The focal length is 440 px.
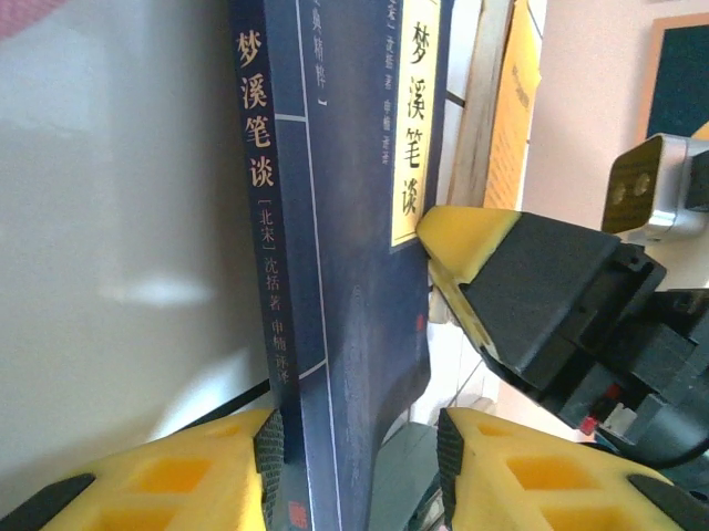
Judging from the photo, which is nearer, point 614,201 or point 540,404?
point 540,404

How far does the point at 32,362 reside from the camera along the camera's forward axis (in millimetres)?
68

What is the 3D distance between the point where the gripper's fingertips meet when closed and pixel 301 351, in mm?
23

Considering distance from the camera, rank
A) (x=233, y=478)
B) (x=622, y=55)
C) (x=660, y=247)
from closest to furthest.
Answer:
(x=233, y=478), (x=660, y=247), (x=622, y=55)

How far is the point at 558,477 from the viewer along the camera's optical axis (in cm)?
7.1

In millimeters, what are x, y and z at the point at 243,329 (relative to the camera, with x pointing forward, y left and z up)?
(110, 27, -15)

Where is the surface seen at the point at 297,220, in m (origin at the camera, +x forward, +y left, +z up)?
(0.102, 0.013, 0.011)

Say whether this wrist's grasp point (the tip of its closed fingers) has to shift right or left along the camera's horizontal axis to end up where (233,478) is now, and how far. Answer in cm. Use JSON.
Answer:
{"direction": "left", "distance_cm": 1.9}

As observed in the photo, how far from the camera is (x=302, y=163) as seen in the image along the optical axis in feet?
0.34

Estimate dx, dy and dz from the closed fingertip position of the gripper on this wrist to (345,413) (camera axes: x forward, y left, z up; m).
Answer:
(0.041, 0.004, -0.011)

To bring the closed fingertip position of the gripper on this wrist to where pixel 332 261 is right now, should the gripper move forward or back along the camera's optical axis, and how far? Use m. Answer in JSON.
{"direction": "forward", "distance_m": 0.027}

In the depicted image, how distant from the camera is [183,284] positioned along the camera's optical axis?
9.2 cm

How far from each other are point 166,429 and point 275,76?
0.255 feet

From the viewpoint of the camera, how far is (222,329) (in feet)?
0.34

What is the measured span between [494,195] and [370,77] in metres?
0.16

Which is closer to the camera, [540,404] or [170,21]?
[170,21]

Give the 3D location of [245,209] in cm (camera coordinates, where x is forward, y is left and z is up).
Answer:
(10.5, 2.6, 1.4)

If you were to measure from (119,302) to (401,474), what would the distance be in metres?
0.16

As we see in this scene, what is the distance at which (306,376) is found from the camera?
110 millimetres

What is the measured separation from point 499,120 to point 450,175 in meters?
0.04

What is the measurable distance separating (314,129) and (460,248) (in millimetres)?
80

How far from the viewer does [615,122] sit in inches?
18.90

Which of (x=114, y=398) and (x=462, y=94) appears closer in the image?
(x=114, y=398)

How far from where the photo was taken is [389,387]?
6.94 inches

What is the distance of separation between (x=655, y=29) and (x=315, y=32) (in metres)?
0.52

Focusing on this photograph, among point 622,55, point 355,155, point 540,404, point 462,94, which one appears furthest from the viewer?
point 622,55

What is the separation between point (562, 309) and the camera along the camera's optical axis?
15.1cm
